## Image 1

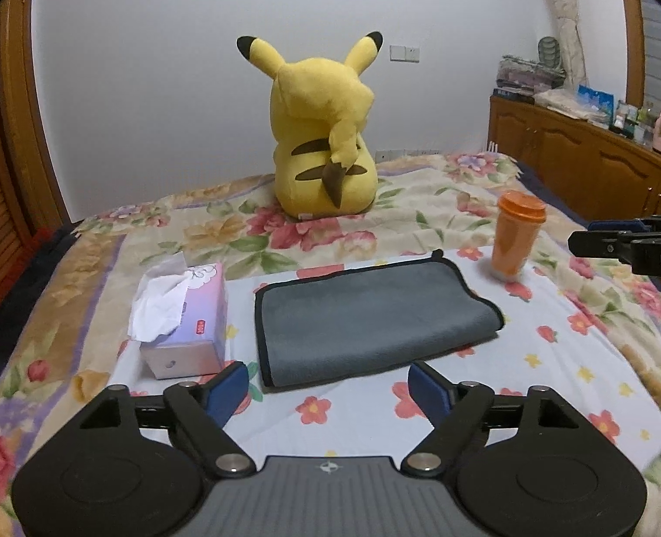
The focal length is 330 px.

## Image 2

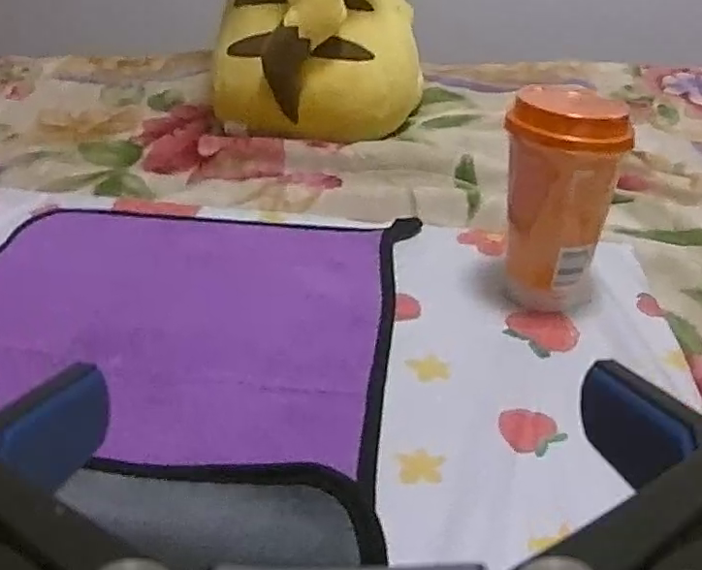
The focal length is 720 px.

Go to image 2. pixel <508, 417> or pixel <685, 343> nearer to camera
pixel <508, 417>
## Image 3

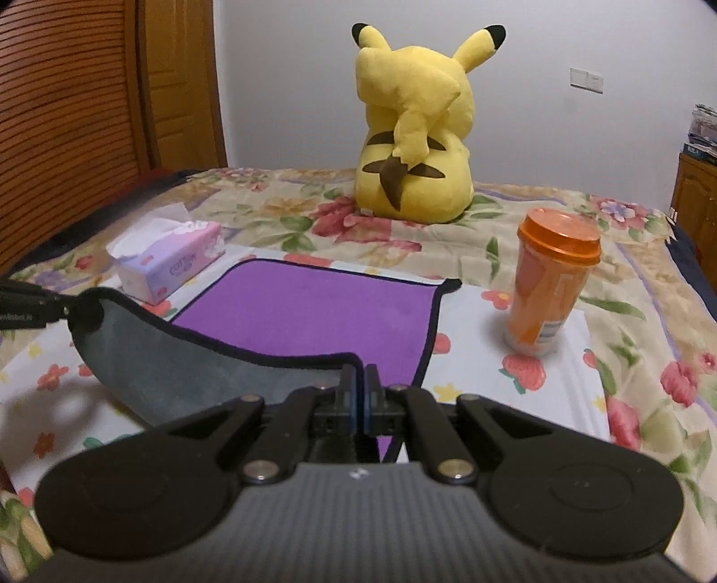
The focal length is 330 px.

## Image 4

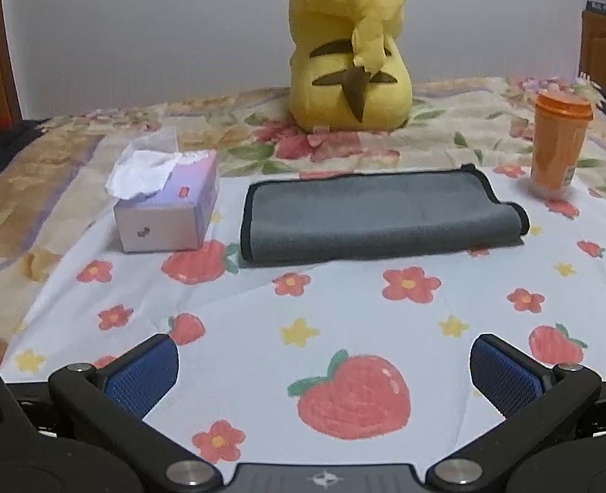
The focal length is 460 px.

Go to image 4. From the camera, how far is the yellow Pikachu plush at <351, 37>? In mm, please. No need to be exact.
approx. 713mm
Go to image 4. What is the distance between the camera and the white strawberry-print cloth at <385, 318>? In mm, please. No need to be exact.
approx. 365mm
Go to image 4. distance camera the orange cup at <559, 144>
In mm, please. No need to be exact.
approx. 488mm
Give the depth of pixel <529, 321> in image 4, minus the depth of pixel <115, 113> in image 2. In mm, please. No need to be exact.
-511mm
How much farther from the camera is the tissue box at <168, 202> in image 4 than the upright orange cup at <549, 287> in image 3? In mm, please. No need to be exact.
190mm
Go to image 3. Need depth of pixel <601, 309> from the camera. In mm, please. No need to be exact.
approx. 374mm
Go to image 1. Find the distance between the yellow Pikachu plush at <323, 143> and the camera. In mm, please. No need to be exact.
approx. 633mm
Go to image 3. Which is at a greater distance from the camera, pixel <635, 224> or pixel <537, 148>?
pixel <537, 148>
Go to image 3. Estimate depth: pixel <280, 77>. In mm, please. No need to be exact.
approx. 1450mm
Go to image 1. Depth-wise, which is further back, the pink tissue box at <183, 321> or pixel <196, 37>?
pixel <196, 37>
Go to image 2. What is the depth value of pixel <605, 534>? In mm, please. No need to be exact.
approx. 66mm
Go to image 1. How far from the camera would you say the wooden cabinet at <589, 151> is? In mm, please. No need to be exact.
approx. 1017mm
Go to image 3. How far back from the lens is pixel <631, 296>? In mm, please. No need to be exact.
approx. 396mm
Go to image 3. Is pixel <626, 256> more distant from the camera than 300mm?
yes
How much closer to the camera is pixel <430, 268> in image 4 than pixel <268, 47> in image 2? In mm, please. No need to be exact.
268mm
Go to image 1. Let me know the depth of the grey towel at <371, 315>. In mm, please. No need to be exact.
approx. 400mm
